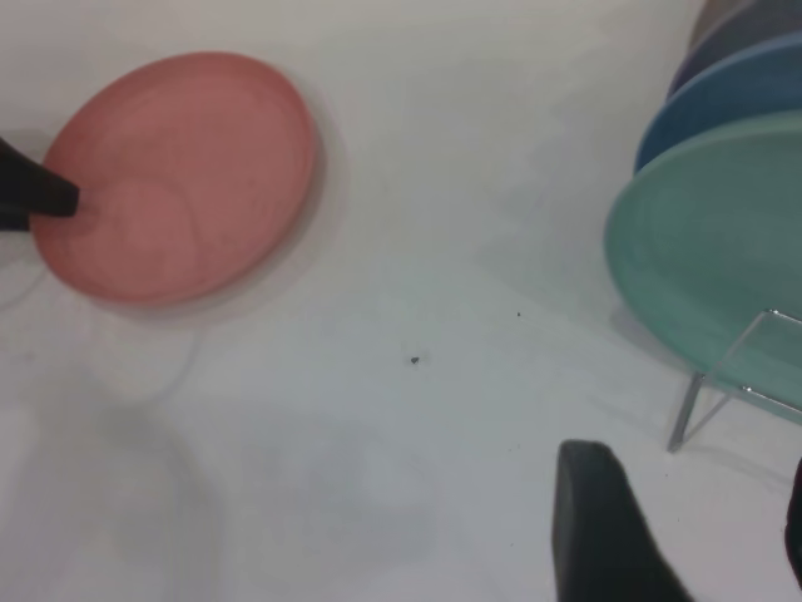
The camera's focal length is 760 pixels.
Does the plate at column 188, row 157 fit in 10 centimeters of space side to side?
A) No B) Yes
A
